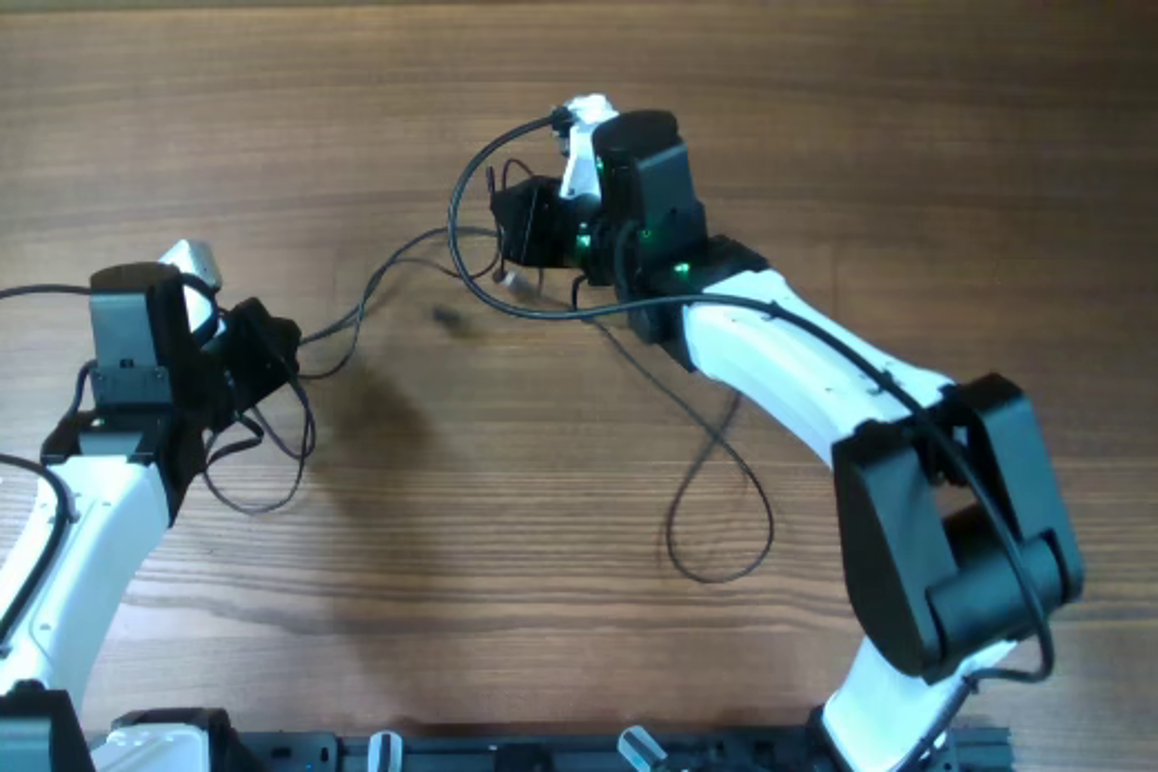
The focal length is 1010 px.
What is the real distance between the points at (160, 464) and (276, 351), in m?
0.17
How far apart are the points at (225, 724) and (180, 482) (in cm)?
21.0
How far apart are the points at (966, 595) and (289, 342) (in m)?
0.54
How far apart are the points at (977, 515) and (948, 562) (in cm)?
4.4
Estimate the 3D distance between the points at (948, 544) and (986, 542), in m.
0.03
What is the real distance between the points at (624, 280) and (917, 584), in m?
0.29
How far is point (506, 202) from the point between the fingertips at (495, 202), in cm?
1.3
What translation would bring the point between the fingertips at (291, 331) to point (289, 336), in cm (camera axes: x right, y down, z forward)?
0.1, 0.5, -1.7
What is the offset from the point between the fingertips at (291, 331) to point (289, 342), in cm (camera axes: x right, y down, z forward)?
0.2, 1.1, -2.4
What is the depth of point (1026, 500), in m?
0.47
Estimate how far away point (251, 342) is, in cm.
75.0
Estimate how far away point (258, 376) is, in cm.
76.0
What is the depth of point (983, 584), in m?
0.47
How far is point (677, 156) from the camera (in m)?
0.65
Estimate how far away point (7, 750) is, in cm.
41.6
